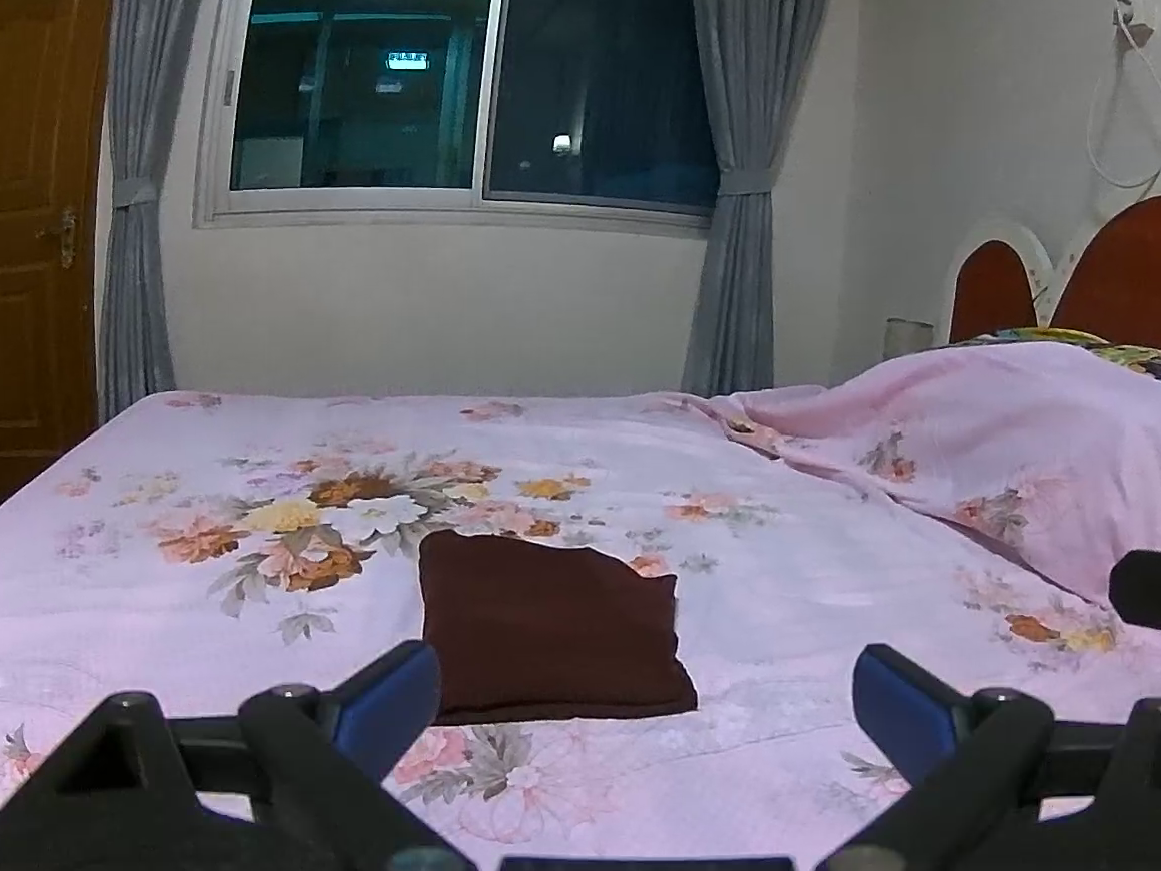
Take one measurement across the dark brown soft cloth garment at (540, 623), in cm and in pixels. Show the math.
Real size ≈ 21.6 cm
Opposite edges: (424, 628), (673, 619)
Size in pixels = √((673 − 424)² + (628 − 619)²) = 249 px
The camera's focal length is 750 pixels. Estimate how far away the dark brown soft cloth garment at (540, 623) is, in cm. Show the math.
Depth = focal length × real size ÷ size in pixels = 750 × 21.6 ÷ 249 = 65.1 cm
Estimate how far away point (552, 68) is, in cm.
203.3
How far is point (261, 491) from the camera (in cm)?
88.4
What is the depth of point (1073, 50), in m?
1.278
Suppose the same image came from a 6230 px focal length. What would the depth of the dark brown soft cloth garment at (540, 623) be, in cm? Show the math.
Depth = focal length × real size ÷ size in pixels = 6230 × 21.6 ÷ 249 = 540.4 cm
